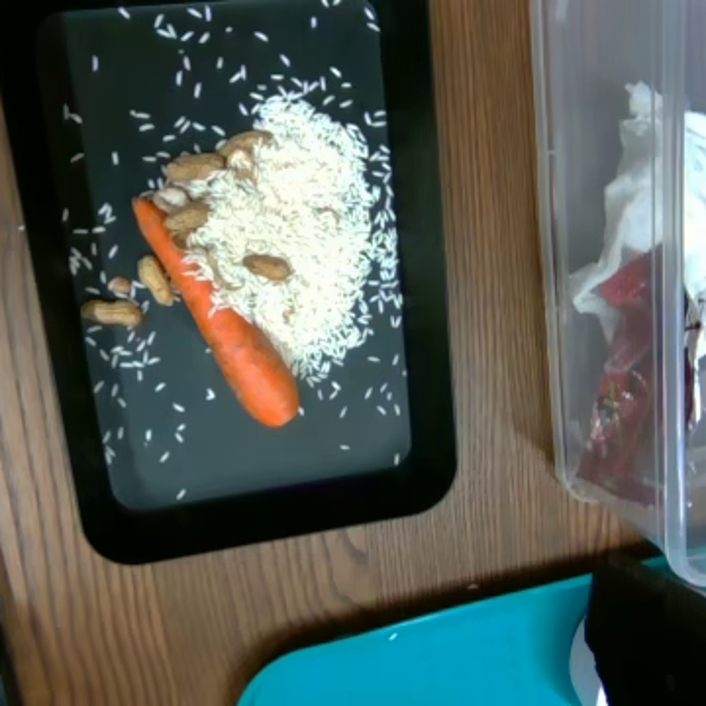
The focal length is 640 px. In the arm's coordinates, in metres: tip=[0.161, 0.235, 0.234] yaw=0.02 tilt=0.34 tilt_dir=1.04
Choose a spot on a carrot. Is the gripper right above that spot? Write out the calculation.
Carrot: pixel (257, 375)
Going straight down, the gripper lands at: (203, 345)
Error right in the picture ≈ 0.026 m
Error up in the picture ≈ -0.012 m
Picture right, in the arm's axes = (cos(yaw), sin(yaw)) = (cos(0.02), sin(0.02)) = (1.000, 0.020)
Picture up, in the arm's axes = (-sin(yaw), cos(yaw)) = (-0.020, 1.000)
Move = error right × picture right + error up × picture up = 0.026 × (1.000, 0.020) + (-0.012) × (-0.020, 1.000) = (0.026, -0.011) m
Target = tip + move = (0.161, 0.235) + (0.026, -0.011) = (0.187, 0.224) m
Distance to move = √(0.026² + (-0.011)²) = 0.028 m
Lined up (within 0.02 m)? 0.028 ≥ 0.02, so no
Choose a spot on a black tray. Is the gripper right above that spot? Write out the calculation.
Black tray: pixel (322, 473)
Going straight down, the gripper lands at: (203, 345)
Error right in the picture ≈ 0.065 m
Error up in the picture ≈ -0.073 m
Picture right, in the arm's axes = (cos(yaw), sin(yaw)) = (cos(0.02), sin(0.02)) = (1.000, 0.020)
Picture up, in the arm's axes = (-sin(yaw), cos(yaw)) = (-0.020, 1.000)
Move = error right × picture right + error up × picture up = 0.065 × (1.000, 0.020) + (-0.073) × (-0.020, 1.000) = (0.066, -0.072) m
Target = tip + move = (0.161, 0.235) + (0.066, -0.072) = (0.227, 0.163) m
Distance to move = √(0.066² + (-0.072)²) = 0.098 m
Lined up (within 0.02 m)? 0.098 ≥ 0.02, so no
